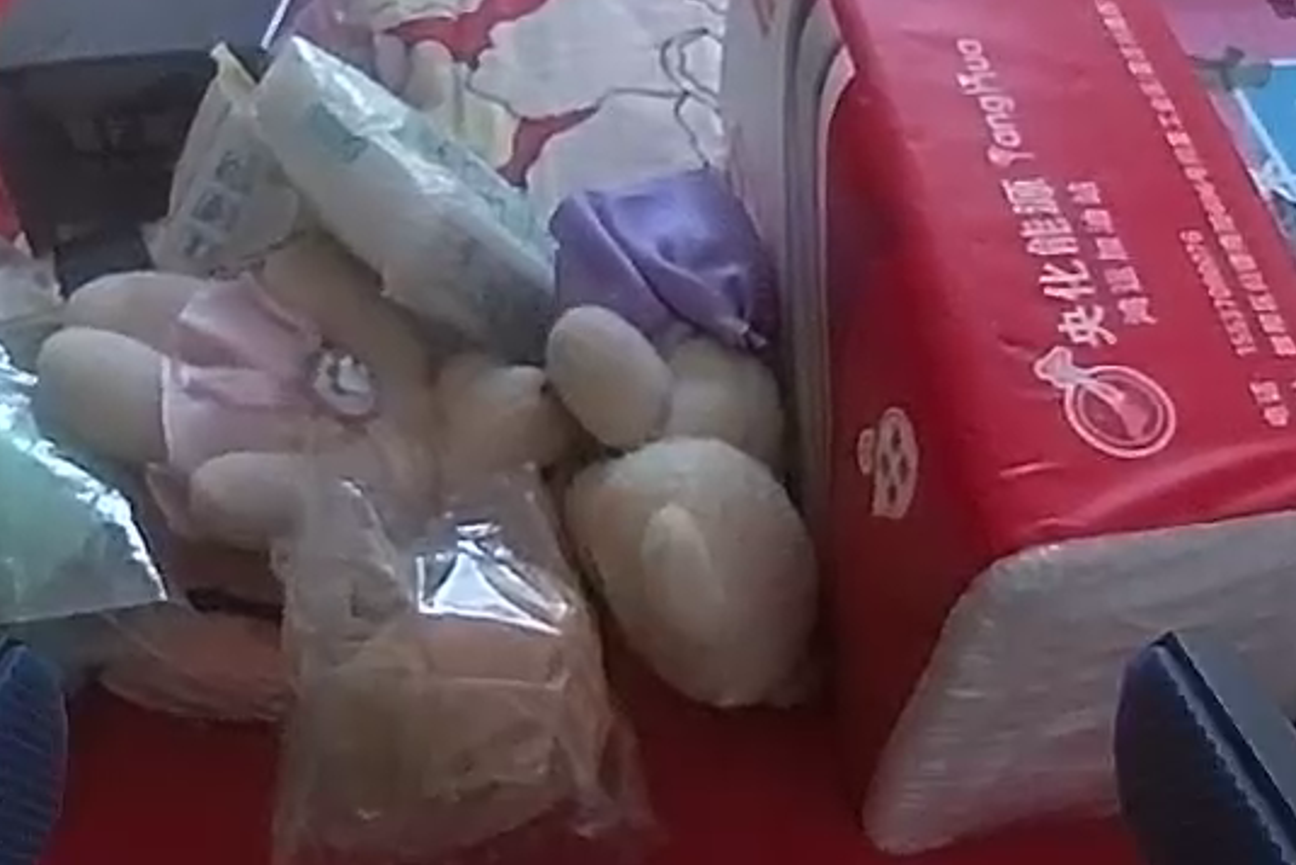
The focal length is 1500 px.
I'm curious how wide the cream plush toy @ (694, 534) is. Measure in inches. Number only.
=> 1.4
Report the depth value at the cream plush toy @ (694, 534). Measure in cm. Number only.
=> 22.4
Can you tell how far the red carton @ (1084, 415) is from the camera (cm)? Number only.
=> 19.5
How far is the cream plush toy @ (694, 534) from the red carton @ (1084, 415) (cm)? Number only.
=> 6.3
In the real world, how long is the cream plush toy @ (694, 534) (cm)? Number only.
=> 6.0
